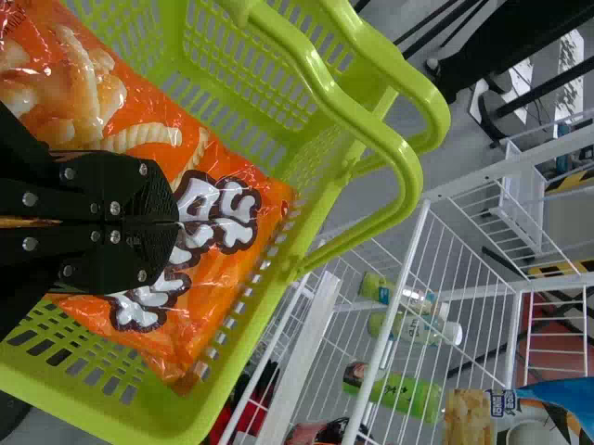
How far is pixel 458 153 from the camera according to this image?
207.4 cm

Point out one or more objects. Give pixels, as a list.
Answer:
- glossy orange snack bag (218,288)
- light-green slatted plastic basket (121,412)

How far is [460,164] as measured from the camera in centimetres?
205.2

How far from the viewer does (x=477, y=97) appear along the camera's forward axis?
2343 millimetres

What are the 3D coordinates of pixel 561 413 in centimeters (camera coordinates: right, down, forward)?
(27.5, 20.6, 38.4)

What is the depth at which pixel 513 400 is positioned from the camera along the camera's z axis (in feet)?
1.38

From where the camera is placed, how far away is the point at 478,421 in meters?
0.42

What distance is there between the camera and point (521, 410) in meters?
0.41

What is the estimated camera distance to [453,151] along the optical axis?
2.05 m

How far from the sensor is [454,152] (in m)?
2.06

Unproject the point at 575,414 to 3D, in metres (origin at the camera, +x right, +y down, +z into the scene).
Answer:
(0.298, 0.212, 0.395)
